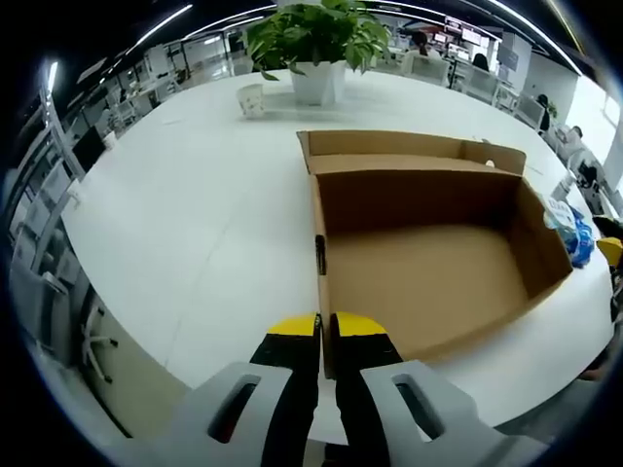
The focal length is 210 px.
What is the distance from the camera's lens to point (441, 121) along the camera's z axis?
436 millimetres

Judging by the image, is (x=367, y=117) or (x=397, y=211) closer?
(x=397, y=211)

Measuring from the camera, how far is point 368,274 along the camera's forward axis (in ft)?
0.652

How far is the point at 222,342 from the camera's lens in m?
0.165

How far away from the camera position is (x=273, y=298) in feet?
0.638

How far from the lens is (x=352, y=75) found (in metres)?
0.708

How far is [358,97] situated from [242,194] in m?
0.454

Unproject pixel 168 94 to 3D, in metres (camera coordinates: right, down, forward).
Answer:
(-3.503, -3.026, 3.059)

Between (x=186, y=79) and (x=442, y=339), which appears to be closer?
(x=442, y=339)

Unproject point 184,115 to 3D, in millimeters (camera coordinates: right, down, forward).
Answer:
(-520, -423, 580)

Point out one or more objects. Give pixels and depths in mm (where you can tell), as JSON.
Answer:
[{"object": "open cardboard shoe box", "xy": [428, 263], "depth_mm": 202}, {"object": "potted plant", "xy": [313, 44]}, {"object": "small white cup", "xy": [251, 99], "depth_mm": 408}, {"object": "white table", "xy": [195, 224], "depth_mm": 255}, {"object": "blue packet", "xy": [579, 243]}]

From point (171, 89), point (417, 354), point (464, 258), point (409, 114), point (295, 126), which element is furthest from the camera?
point (171, 89)

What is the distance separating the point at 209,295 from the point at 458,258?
288mm

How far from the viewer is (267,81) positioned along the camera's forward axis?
709 mm

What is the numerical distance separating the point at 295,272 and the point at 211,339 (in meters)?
0.117

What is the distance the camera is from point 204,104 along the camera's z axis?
2.013 feet

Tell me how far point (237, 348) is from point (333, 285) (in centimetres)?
11.6

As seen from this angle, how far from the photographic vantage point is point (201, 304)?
0.618ft
